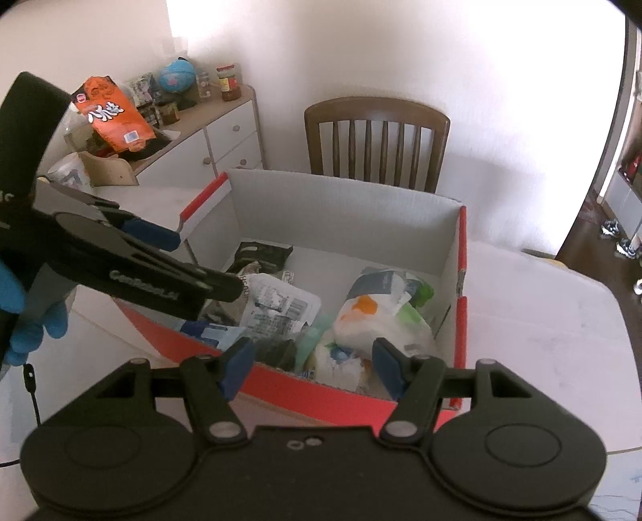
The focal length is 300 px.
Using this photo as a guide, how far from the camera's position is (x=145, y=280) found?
0.363ft

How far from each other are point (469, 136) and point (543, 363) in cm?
82.4

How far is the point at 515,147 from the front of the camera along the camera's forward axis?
759 mm

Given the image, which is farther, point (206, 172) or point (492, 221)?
point (492, 221)

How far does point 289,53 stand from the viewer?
0.79 metres

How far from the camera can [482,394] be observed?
67 millimetres

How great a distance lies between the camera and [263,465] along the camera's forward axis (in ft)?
0.15

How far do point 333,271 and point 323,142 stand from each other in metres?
0.71

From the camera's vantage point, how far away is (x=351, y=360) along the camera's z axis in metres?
0.23

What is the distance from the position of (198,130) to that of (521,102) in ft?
3.22

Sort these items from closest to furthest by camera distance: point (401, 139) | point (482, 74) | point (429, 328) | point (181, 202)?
point (429, 328) < point (181, 202) < point (482, 74) < point (401, 139)

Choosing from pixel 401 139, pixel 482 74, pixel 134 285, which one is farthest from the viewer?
pixel 401 139

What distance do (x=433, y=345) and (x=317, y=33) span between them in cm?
96.7

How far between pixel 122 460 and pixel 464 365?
6.96 inches

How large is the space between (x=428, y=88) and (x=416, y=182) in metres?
0.33

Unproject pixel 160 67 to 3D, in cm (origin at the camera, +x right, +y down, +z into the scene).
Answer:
(-59.6, -80.1, 82.8)

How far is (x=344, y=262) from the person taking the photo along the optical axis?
1.195ft

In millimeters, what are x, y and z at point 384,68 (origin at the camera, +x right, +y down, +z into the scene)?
(215, -641, 749)

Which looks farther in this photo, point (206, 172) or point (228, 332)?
point (206, 172)

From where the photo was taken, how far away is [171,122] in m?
0.81

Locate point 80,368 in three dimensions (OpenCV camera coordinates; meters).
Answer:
(-0.297, 0.118, 0.278)

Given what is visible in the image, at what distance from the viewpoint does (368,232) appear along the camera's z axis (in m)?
0.33

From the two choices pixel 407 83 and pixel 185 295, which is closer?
pixel 185 295
